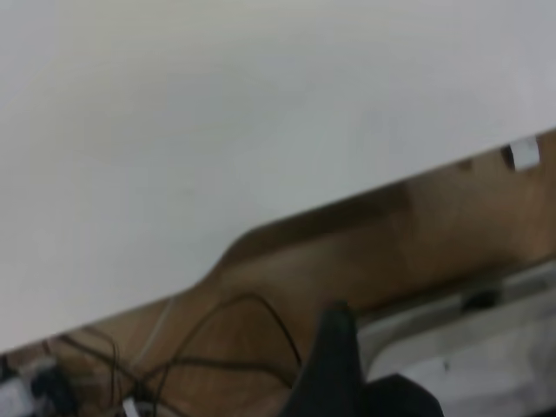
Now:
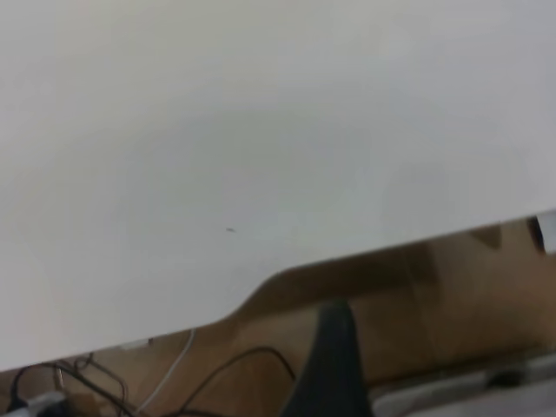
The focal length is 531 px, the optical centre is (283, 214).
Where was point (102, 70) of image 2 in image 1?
[26, 30]
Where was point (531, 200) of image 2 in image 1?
[499, 123]
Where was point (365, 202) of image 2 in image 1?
[329, 146]
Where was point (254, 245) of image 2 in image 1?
[218, 204]
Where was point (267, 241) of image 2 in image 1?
[231, 198]
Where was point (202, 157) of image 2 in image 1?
[151, 116]
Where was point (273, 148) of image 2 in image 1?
[226, 98]
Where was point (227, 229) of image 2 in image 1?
[188, 191]
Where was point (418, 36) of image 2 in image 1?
out of view
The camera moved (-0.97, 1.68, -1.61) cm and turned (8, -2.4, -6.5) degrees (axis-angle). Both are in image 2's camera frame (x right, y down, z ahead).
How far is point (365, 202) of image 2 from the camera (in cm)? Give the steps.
Same point in image 1: (329, 146)
Lens distortion: small
Corrected for the turn = (329, 146) rotated by (-8, 2.4, 6.5) degrees = (354, 227)
Parallax in y = 227 - 202 = 25 px
Pixels from centre = 227 - 214 = 13 px
Depth = (focal length * move down - pixels from centre * move ahead) / parallax = (531 * 1.68 - 13 * (-1.61)) / 25 = (892.08 - (-20.93)) / 25 = 913.01 / 25 = 36.5 cm
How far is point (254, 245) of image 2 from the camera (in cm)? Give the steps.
Same point in image 1: (218, 204)
Lens distortion: small
Corrected for the turn = (218, 204) rotated by (-8, 2.4, 6.5) degrees = (237, 272)
Parallax in y = 272 - 245 = 27 px
Pixels from centre = 272 - 214 = 58 px
Depth = (focal length * move down - pixels from centre * move ahead) / parallax = (531 * 1.68 - 58 * (-1.61)) / 27 = (892.08 - (-93.38)) / 27 = 985.46 / 27 = 36.5 cm
